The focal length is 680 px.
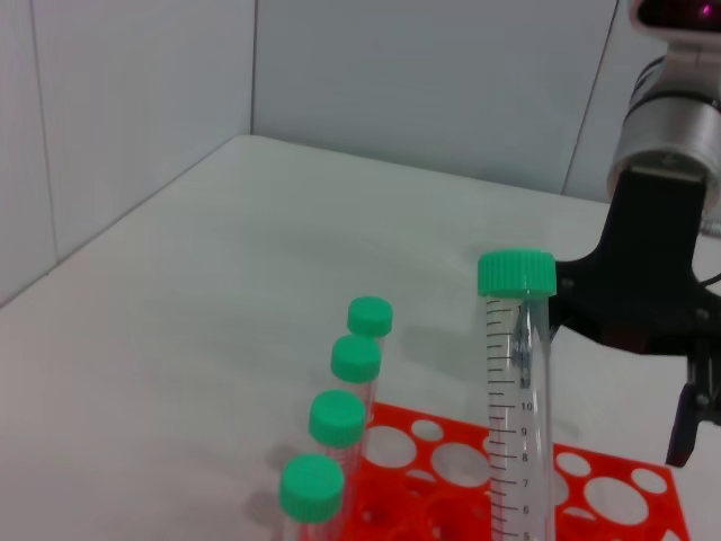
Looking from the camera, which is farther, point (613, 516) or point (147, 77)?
point (147, 77)

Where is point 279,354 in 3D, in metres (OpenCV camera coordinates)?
(-0.050, 0.056, 0.469)

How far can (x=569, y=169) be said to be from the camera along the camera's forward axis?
792mm

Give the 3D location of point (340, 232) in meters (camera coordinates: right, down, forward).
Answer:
(-0.012, -0.038, 0.641)

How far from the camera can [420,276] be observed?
58.9 centimetres

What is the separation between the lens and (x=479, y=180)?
0.81 metres

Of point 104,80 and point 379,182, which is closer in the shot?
point 104,80

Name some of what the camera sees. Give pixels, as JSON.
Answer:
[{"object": "held tube", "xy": [515, 384]}]

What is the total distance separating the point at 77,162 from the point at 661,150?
400 millimetres

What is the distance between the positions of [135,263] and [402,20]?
1.334ft

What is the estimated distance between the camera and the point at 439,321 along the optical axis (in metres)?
0.53

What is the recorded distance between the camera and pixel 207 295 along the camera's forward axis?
1.703 feet

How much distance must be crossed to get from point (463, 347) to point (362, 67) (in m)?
0.41

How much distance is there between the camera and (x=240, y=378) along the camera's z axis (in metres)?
0.44

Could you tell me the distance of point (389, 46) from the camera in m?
0.77

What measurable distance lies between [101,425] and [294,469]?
8.16 inches

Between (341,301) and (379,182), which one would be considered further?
(379,182)

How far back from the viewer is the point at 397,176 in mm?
781
